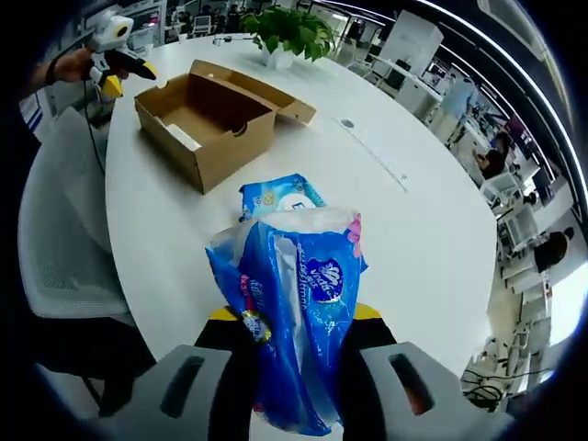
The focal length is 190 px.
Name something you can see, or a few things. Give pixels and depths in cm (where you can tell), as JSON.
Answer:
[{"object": "soft blue tissue pack", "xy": [299, 294], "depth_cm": 6.9}, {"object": "box", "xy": [213, 118], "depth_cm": 36.6}, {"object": "grey mesh chair", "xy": [60, 243]}, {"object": "flat blue wipes pack", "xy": [280, 195], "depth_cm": 25.6}]

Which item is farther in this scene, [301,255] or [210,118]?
[210,118]

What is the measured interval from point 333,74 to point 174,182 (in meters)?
0.846

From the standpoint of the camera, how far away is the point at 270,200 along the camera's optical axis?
0.248 meters

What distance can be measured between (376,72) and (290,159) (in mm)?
4331

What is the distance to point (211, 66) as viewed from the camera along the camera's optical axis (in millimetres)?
356

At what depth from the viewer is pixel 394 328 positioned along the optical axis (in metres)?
0.238

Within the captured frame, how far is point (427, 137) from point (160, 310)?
3.253ft

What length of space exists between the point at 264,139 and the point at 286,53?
0.560m

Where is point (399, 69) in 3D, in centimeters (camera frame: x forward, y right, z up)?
(214.7, 172.4, 244.4)

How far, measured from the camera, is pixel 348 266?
79 mm

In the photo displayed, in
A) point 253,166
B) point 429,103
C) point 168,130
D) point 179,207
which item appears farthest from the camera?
point 429,103

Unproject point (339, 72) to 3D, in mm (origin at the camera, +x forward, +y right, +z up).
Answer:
(778, 231, 751)

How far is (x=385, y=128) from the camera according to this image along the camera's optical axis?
538mm

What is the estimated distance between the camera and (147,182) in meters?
0.259

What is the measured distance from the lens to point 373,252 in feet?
0.973

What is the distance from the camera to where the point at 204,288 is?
0.213m

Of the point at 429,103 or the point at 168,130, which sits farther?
the point at 429,103
